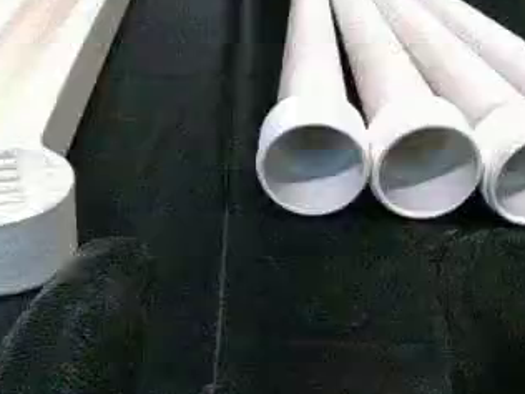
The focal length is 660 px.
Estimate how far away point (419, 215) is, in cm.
32.8
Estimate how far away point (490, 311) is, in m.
0.09
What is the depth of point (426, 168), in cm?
32.7
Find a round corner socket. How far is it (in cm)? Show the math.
Position in the image: (314, 165)
Opposite edges: (313, 98), (313, 215)
Span in the image = 215 - 98 = 117 px
Physical span ≈ 5.8 cm
Depth = focal length * physical span / span in the image = 660 * 5.8 / 117 = 32.7 cm
